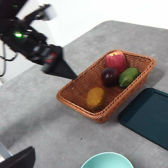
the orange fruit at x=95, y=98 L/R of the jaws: left
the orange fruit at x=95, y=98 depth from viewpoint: 0.55 meters
